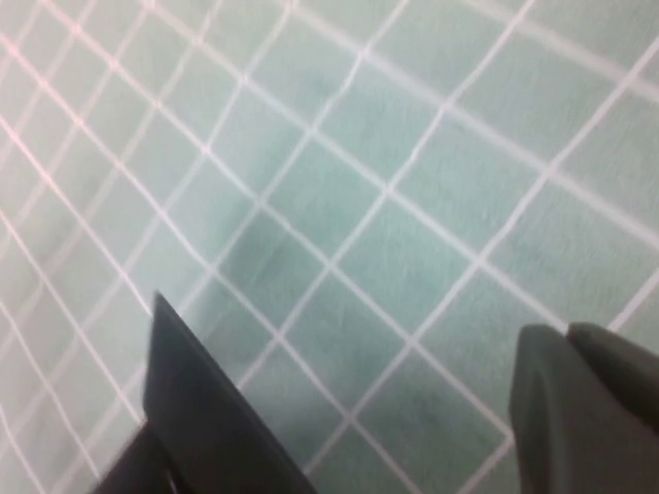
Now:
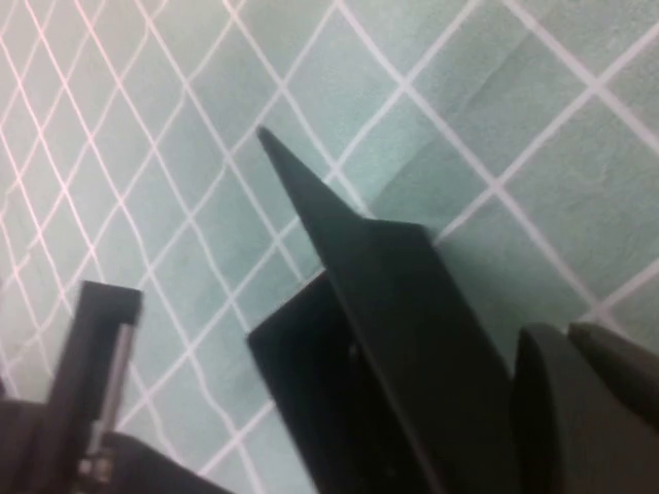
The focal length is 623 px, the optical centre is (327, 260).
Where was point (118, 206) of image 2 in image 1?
out of view
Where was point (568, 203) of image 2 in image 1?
[323, 344]
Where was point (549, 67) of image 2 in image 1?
[302, 254]
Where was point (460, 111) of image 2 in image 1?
[251, 286]
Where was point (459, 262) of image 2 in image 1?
[260, 397]
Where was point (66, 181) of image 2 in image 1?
out of view
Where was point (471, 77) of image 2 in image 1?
[255, 262]
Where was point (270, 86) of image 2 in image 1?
[112, 275]
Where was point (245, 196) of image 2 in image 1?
[94, 365]
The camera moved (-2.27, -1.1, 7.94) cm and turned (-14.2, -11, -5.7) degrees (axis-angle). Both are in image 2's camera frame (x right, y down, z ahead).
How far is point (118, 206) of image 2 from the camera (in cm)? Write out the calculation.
Match in image 1: out of view, so can't triangulate
Estimated depth ≈ 36.9 cm
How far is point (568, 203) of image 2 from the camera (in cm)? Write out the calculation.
Match in image 1: (323, 344)
Lens distortion: small
With the camera's turn undone = (323, 344) rotated by (14.2, 11, 5.7) degrees = (444, 194)
Disparity in x = 444 - 568 = -124 px
Pixels from centre = 444 - 327 = 117 px
Depth = (focal length · move right - pixels from centre · move ahead) / disparity = (623 · (-2.27) - 117 · 7.94) / (-124) = (-1414.21 - 928.98) / (-124) = -2343.19 / (-124) = 18.9 cm
